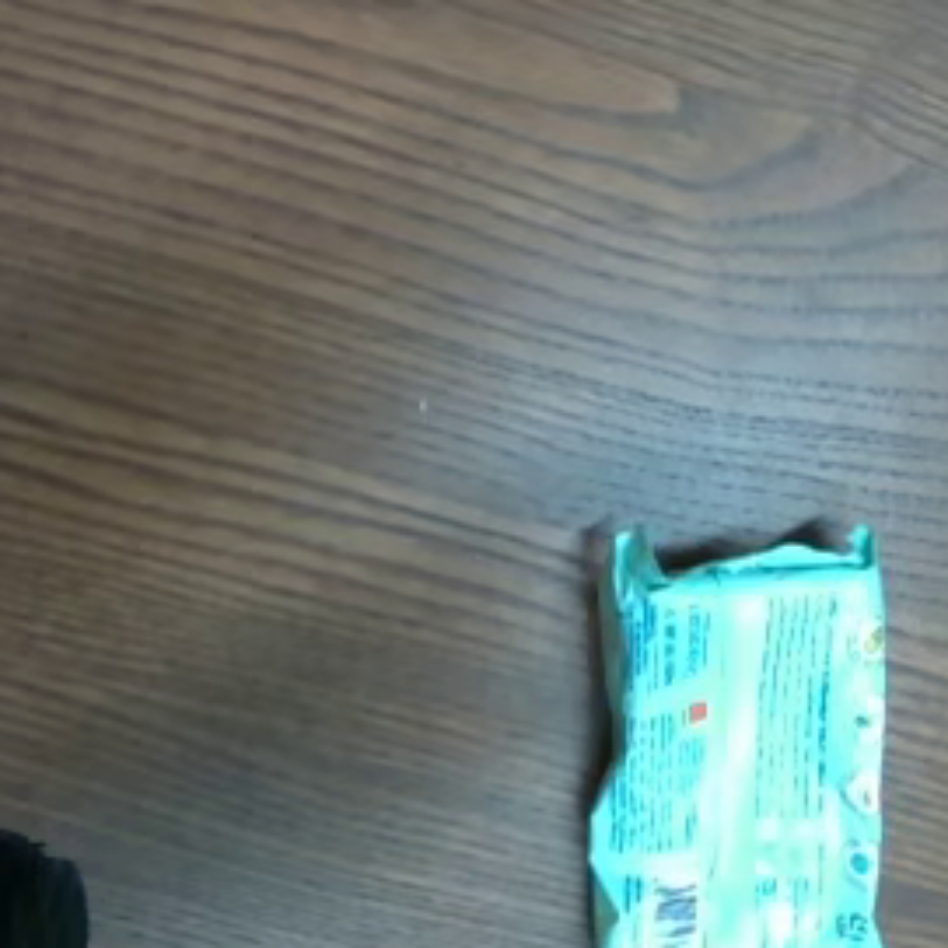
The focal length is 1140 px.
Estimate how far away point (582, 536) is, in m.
0.302
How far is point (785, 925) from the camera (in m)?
0.292
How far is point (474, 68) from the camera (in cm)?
29.5
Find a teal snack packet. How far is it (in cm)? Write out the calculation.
Position in the image: (739, 806)
Endpoints: (613, 767), (879, 767)
Apparent size = 879 - 613 = 266 px
Actual size ~ 6.7 cm
Distance from the camera = focal length * actual size / apparent size = 1140 * 6.7 / 266 = 28.7 cm
